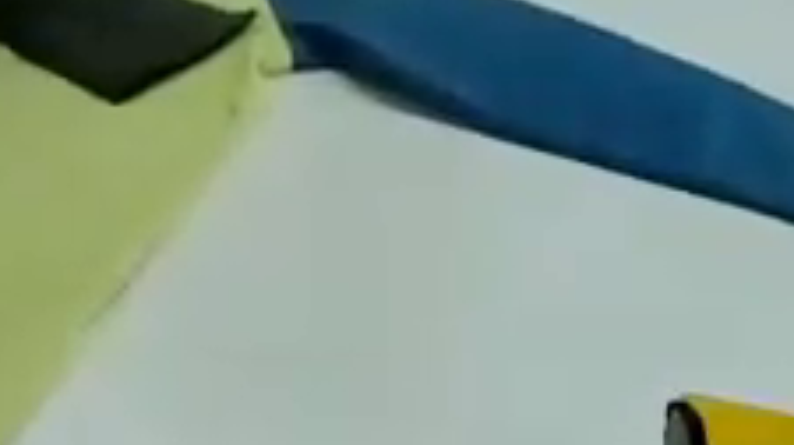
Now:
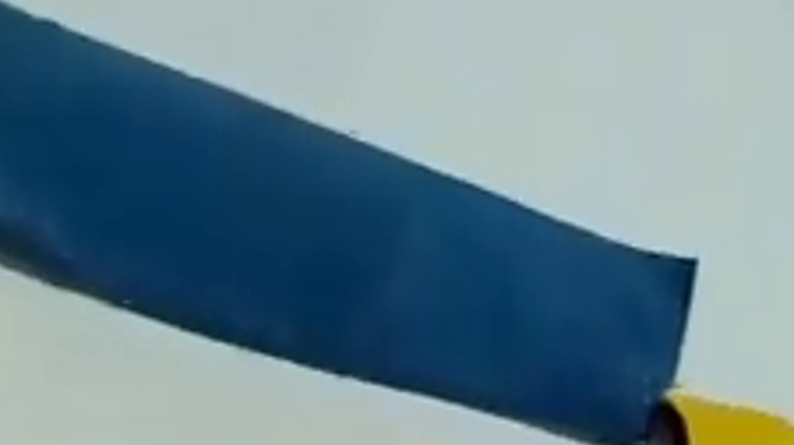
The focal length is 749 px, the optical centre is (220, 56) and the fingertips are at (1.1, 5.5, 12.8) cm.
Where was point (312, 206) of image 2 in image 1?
[643, 90]
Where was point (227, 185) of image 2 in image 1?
[580, 73]
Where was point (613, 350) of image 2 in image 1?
out of view
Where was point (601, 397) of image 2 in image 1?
out of view
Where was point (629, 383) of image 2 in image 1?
out of view
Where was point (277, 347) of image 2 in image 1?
[647, 176]
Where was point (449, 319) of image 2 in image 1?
[752, 166]
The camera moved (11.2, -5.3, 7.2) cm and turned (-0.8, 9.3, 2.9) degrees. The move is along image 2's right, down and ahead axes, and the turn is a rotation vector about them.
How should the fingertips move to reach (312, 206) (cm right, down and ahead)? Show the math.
Match in image 1: (643, 90)
Lens distortion: too large to triangulate
Estimated depth ≈ 26.7 cm
Right of the camera ≈ 3.3 cm
Down from the camera ≈ 5.5 cm
From the fingertips = (right, down, depth) − fingertips = (3.3, 5.5, 26.7) − (1.1, 5.5, 12.8) = (2.2, 0.0, 13.9) cm
Would closing now pinch that exact spot? no
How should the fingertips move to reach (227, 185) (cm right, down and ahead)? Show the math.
Match in image 1: (580, 73)
Lens distortion: too large to triangulate
Estimated depth ≈ 27.7 cm
Right of the camera = (x − centre x) × depth ÷ focal length = (227 − 220) × 27.7 ÷ 749 = 0.3 cm
Down from the camera = (y − centre y) × depth ÷ focal length = (185 − 56) × 27.7 ÷ 749 = 4.8 cm
From the fingertips = (right, down, depth) − fingertips = (0.3, 4.8, 27.7) − (1.1, 5.5, 12.8) = (-0.8, -0.7, 14.9) cm
Would closing now pinch that exact spot? no
